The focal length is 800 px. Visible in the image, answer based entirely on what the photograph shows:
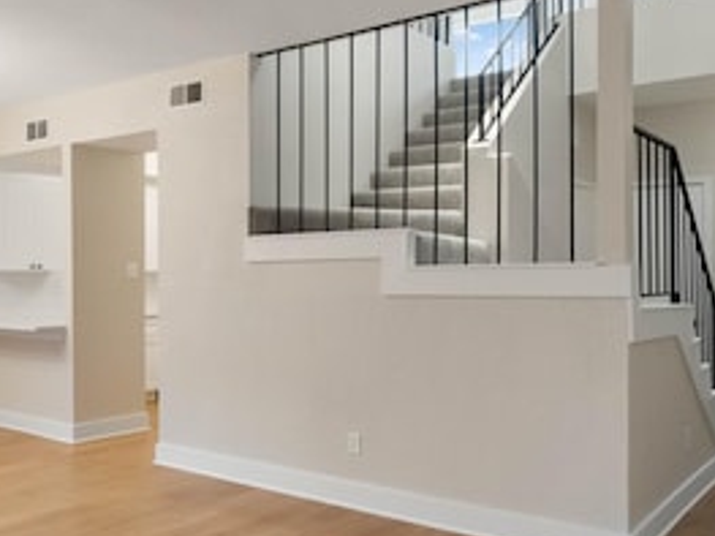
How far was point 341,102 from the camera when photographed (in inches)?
245

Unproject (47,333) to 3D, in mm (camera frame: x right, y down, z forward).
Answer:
(-2463, 516, 5981)

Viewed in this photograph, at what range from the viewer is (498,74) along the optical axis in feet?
21.6

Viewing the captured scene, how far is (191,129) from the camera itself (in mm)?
5297

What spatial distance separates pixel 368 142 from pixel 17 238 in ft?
10.7

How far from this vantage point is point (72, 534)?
382 cm

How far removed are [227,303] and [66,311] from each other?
5.48ft

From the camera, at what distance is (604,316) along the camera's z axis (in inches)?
152

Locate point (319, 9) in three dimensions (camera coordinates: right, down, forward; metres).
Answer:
(-0.23, -1.40, 4.30)

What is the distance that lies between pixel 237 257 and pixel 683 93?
12.7ft

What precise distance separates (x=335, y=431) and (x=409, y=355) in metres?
0.67

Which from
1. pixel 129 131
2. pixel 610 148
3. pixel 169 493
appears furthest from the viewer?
pixel 129 131

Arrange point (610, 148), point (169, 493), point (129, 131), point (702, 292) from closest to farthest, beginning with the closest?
point (610, 148) < point (169, 493) < point (129, 131) < point (702, 292)

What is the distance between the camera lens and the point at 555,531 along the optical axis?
3935 millimetres

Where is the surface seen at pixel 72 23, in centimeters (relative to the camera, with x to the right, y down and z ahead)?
(-162, -138, 428)

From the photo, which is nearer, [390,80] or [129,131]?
[129,131]

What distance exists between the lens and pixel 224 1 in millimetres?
4074

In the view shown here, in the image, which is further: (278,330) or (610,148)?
(278,330)

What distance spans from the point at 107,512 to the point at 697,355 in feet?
11.4

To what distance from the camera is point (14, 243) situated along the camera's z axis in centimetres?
683

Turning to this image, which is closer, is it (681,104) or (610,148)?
(610,148)

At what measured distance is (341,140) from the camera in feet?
20.4

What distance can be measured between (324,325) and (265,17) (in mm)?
1779
